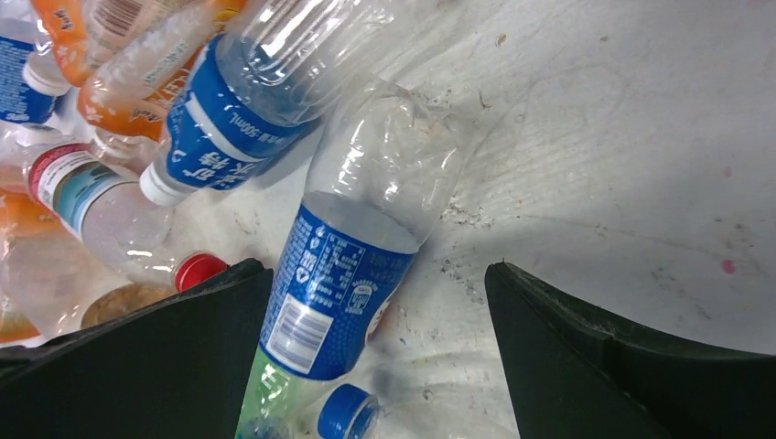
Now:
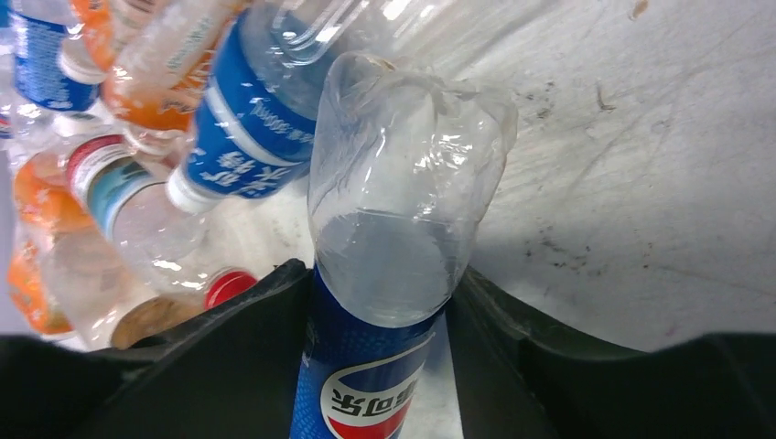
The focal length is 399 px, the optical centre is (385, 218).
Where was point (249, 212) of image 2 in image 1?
[212, 207]
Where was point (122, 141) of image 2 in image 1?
[86, 148]
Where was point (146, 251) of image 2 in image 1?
[118, 240]
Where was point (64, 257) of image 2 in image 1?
[19, 262]
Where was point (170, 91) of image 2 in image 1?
[143, 101]
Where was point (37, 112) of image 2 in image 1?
out of view
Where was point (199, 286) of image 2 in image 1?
[169, 269]
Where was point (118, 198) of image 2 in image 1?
[88, 196]
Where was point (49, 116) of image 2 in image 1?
[7, 127]
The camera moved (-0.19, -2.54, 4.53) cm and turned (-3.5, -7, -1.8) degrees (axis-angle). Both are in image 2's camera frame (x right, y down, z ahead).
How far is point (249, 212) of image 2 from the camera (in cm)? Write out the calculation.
In image 1: (212, 207)
Lens distortion: small
Corrected for the turn = (212, 207) rotated by (3.5, 7, 1.8) degrees = (268, 179)
Parallax in y = 179 - 212 = -33 px
Pixels from centre = 179 - 218 = -39 px
Depth = (focal length * move down - pixels from centre * move ahead) / parallax = (399 * (-2.54) - (-39) * 4.53) / (-33) = (-1013.46 - (-176.67)) / (-33) = -836.79 / (-33) = 25.4 cm
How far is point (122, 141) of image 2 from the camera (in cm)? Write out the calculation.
In image 1: (86, 148)
Lens distortion: small
Corrected for the turn = (86, 148) rotated by (3.5, 7, 1.8) degrees = (155, 121)
Parallax in x = 155 - 122 = 33 px
Pixels from centre = 155 - 385 = -230 px
Depth = (focal length * move right - pixels from centre * move ahead) / parallax = (399 * (-0.19) - (-230) * 4.53) / 33 = (-75.81 - (-1041.9)) / 33 = 966.09 / 33 = 29.3 cm
